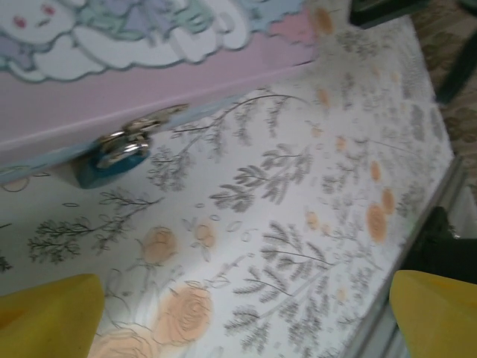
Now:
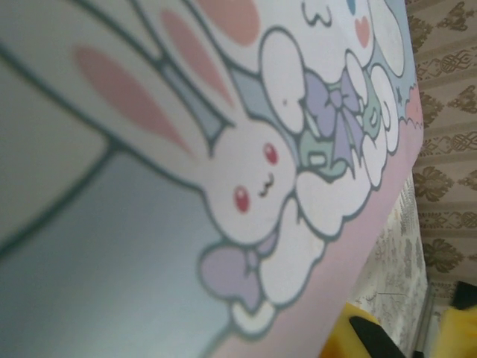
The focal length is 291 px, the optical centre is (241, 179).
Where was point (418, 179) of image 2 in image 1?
[429, 50]
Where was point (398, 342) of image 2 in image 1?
[406, 191]
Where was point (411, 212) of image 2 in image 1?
[420, 80]
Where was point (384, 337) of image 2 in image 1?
on the gripper
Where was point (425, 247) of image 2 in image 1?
[449, 121]
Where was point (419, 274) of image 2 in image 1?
[438, 143]
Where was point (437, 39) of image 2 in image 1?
out of view
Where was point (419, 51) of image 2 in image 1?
out of view
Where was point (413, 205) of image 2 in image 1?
[422, 75]
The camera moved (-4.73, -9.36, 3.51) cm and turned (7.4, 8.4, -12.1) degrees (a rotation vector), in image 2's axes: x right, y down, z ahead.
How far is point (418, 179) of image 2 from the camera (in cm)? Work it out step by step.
Same point in image 1: (429, 50)
Lens distortion: small
With the camera's turn undone = (429, 50) rotated by (-7.4, -8.4, 12.1) degrees = (384, 133)
Parallax in y = 133 - 179 = -46 px
Pixels from centre = 133 - 179 = -46 px
Depth = (focal length × move down - pixels from centre × move ahead) / parallax = (291 × (-9.36) - (-46) × 3.51) / (-46) = (-2723.76 - (-161.46)) / (-46) = -2562.3 / (-46) = 55.7 cm
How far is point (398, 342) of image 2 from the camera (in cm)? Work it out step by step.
Same point in image 1: (406, 191)
Lens distortion: small
With the camera's turn undone = (406, 191) rotated by (-7.4, -8.4, 12.1) degrees = (347, 255)
Parallax in y = 255 - 342 = -87 px
Pixels from centre = 255 - 179 = 76 px
Depth = (focal length × move down - pixels from centre × move ahead) / parallax = (291 × (-9.36) - 76 × 3.51) / (-87) = (-2723.76 - 266.76) / (-87) = -2990.52 / (-87) = 34.4 cm
